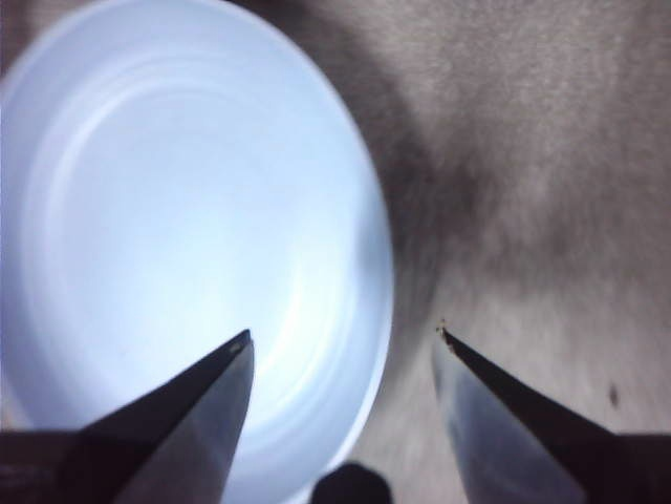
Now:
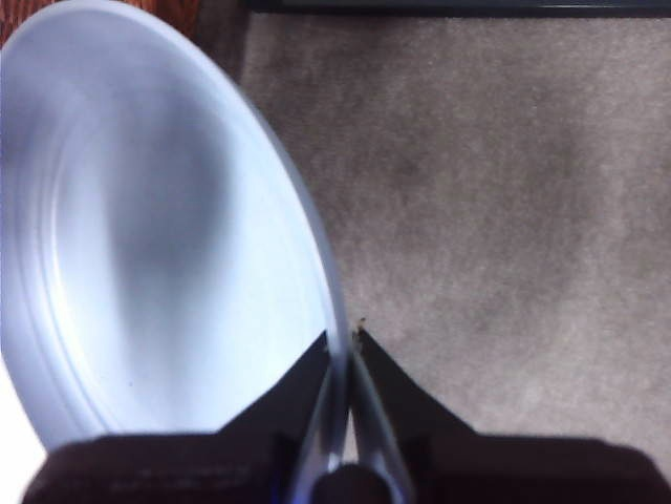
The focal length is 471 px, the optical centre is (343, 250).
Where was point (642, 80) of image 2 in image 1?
[504, 53]
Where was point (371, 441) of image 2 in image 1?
on the gripper
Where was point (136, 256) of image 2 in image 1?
out of view
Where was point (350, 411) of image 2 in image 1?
on the gripper
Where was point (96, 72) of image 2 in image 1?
out of view
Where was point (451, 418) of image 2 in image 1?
on the gripper
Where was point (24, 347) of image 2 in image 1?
out of view
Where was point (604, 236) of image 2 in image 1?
[477, 253]
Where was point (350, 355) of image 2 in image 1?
on the gripper
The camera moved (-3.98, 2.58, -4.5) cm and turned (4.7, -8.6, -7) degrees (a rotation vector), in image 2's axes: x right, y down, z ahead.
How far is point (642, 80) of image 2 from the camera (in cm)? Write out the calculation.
Match in image 1: (504, 53)
Lens distortion: small
Without the rotation = (504, 53) rotated by (-4.7, 8.6, 7) degrees = (604, 111)
Parallax in x = 604 - 642 = -38 px
Pixels from centre = 604 - 343 = 261 px
Depth = (focal length * move right - pixels from centre * move ahead) / parallax = (471 * (-3.98) - 261 * (-4.5)) / (-38) = (-1874.58 - (-1174.5)) / (-38) = -700.08 / (-38) = 18.4 cm
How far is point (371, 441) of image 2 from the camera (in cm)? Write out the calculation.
Match in image 1: it moves with the camera, so can't triangulate
Depth: about 9.7 cm
